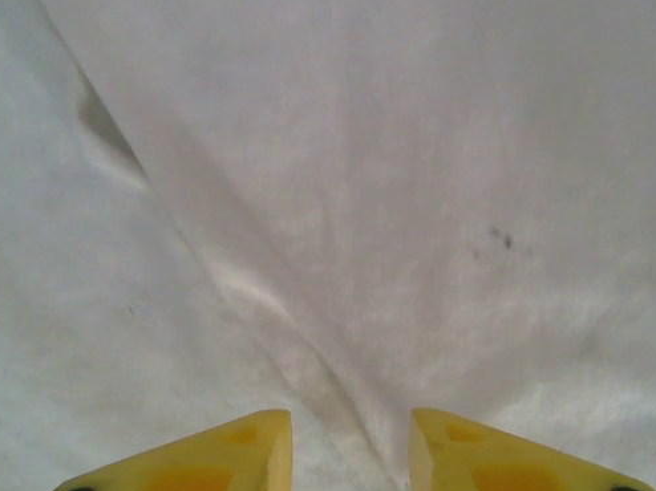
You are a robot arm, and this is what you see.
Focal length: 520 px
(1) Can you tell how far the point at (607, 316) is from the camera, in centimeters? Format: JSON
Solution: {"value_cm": 12.7}
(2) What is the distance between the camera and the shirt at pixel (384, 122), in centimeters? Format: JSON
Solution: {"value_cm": 12.1}
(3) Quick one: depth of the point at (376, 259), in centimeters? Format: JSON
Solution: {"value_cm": 12.6}
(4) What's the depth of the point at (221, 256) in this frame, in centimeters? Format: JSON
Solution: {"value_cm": 12.8}
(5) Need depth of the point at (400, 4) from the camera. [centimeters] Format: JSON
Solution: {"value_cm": 11.6}
